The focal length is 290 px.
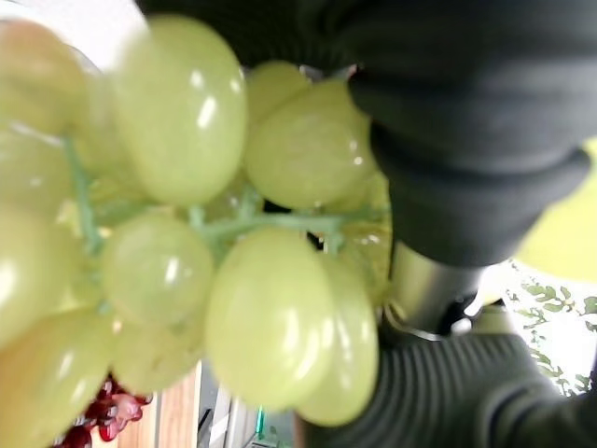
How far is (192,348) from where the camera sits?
3.49 inches

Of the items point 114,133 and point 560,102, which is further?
point 114,133

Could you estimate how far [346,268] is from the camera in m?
0.083

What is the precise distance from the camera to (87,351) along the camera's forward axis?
8.2 centimetres

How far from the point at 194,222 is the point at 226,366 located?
0.136ft

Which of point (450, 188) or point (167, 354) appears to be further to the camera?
point (167, 354)

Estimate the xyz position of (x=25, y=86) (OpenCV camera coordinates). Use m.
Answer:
(-0.074, -0.041, 0.077)

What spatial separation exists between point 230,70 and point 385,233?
6.2 cm

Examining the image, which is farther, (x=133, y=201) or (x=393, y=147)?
(x=133, y=201)

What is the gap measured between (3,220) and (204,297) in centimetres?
5.2

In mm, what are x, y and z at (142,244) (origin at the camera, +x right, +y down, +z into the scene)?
(-42, 1, 76)

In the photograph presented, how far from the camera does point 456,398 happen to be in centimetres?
7.5

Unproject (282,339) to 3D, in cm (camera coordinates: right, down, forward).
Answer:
(-0.5, 2.1, 6.3)

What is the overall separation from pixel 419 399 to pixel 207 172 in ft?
0.258

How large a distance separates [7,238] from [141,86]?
4.9 centimetres

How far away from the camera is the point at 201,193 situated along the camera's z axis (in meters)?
0.075

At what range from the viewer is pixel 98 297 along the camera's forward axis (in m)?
0.088

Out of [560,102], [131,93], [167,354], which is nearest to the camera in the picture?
[560,102]

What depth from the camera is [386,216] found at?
92mm

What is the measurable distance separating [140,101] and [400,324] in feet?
0.291

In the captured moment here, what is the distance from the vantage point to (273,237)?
0.239 ft

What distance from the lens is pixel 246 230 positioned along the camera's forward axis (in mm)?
90

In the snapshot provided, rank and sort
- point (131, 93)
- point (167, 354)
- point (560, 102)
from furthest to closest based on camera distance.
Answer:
point (167, 354)
point (131, 93)
point (560, 102)
